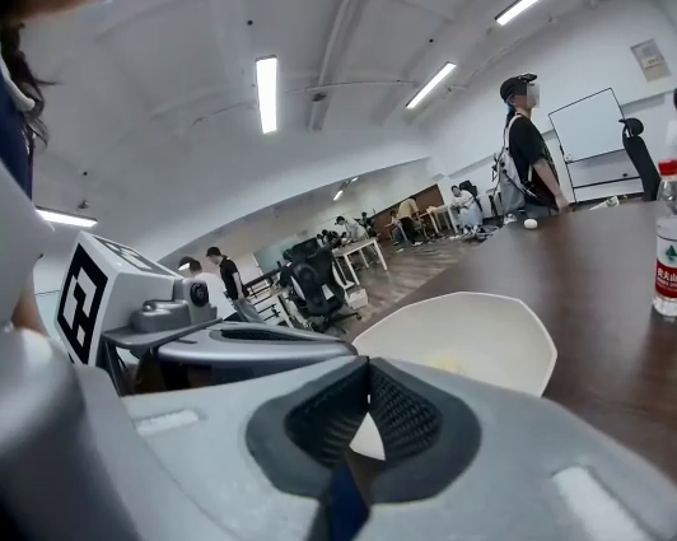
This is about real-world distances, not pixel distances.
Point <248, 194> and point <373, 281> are 3.0 m apart.
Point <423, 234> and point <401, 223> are 0.7 m apart.
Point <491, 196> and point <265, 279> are 5.2 m apart.
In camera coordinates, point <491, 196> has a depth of 3.4 m.
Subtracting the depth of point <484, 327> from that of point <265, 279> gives 3.3 m.
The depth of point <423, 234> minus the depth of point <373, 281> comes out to 1.3 m.
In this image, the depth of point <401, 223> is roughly 5.2 m.
